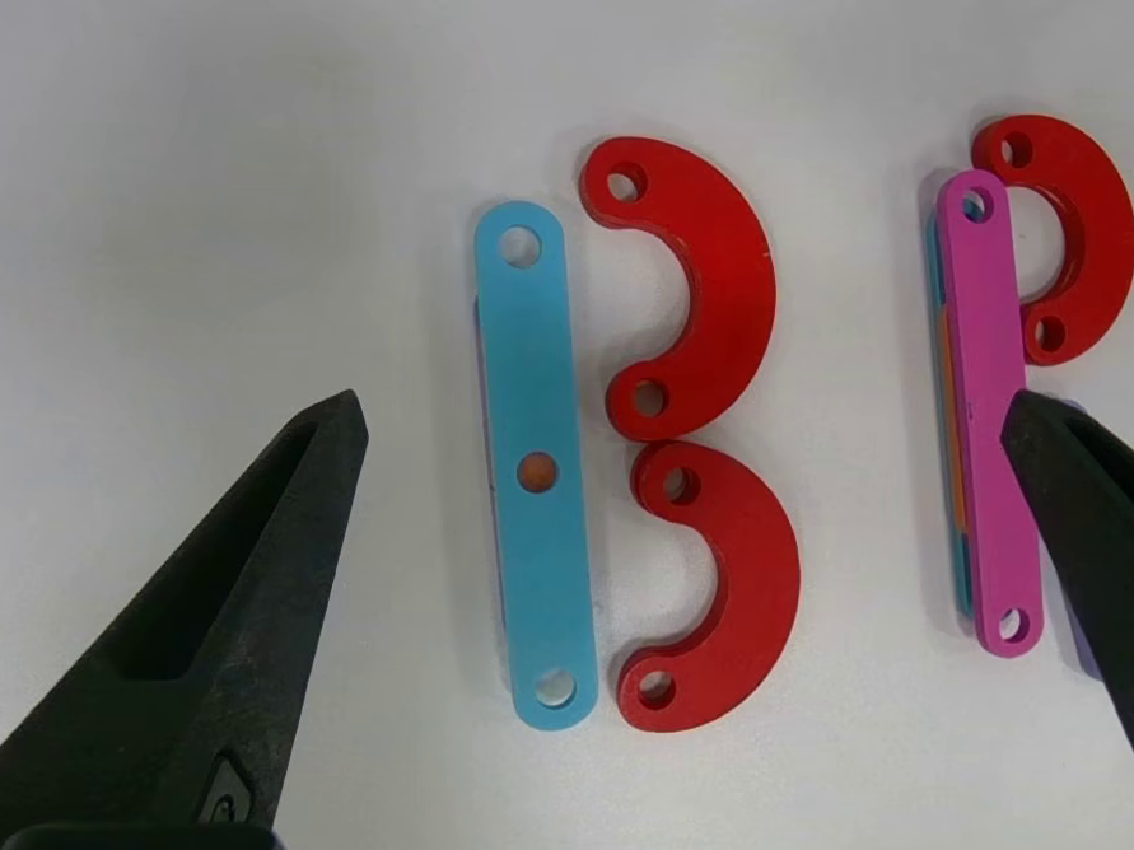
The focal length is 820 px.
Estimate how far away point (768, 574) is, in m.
0.21
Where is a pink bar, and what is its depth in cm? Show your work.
Position in the image: (976, 237)
Edges: (970, 170), (1014, 656)
Span in pixels = √((1014 - 970)² + (656 - 170)²) = 488 px
Actual span ≈ 13.0 cm
Depth = focal length · actual span / span in pixels = 820 · 13.0 / 488 = 21.8 cm
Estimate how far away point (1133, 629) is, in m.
0.09
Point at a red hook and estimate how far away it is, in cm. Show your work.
Position in the image: (1057, 163)
Edges: (1033, 115), (1095, 341)
Span in pixels = √((1095 - 1033)² + (341 - 115)²) = 234 px
Actual span ≈ 6.5 cm
Depth = focal length · actual span / span in pixels = 820 · 6.5 / 234 = 22.8 cm
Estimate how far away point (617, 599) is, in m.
0.20
